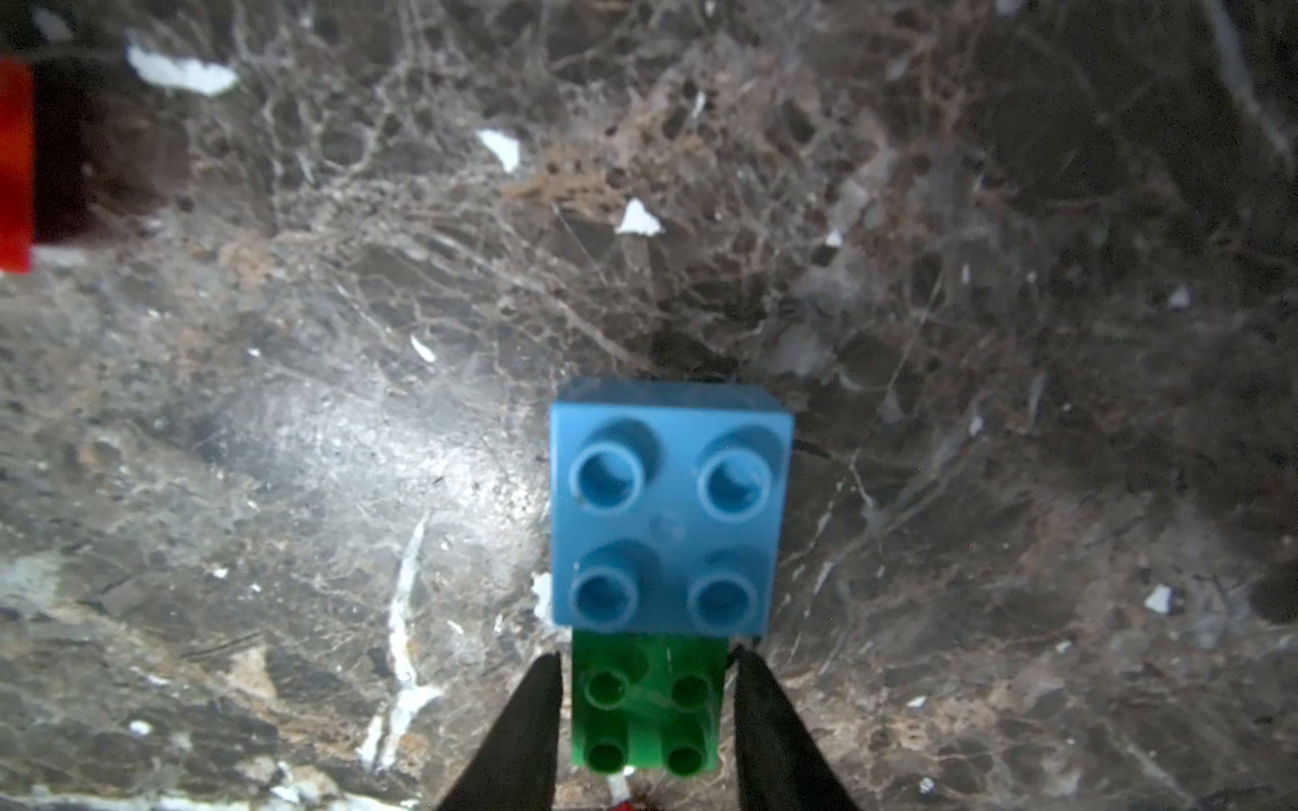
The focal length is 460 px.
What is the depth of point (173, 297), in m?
0.092
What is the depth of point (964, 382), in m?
0.098
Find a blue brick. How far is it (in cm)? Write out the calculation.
Pixel: (669, 457)
Opposite edges: (551, 504), (782, 512)
Size in the image = sqrt((782 - 551)**2 + (512 - 504)**2) = 231 px
Physical size ~ 3.2 cm
Depth = focal length * physical size / size in the image = 460 * 3.2 / 231 = 6.4 cm
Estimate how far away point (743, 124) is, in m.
0.085
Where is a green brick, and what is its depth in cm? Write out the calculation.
Pixel: (673, 730)
Opposite edges: (572, 700), (720, 708)
Size in the image = sqrt((720 - 572)**2 + (708 - 700)**2) = 148 px
Physical size ~ 2.8 cm
Depth = focal length * physical size / size in the image = 460 * 2.8 / 148 = 8.7 cm
